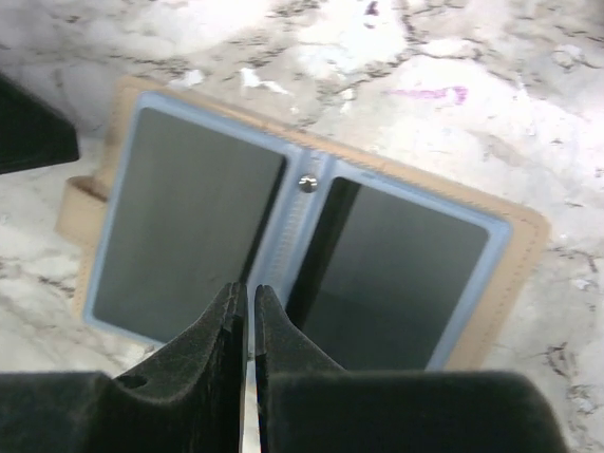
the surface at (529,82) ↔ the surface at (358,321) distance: 9.6 cm
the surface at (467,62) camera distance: 15.2 cm
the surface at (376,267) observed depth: 16.0 cm
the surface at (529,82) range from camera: 15.0 cm
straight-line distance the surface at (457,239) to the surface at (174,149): 10.2 cm
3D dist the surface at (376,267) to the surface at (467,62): 7.2 cm
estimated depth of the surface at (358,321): 16.5 cm
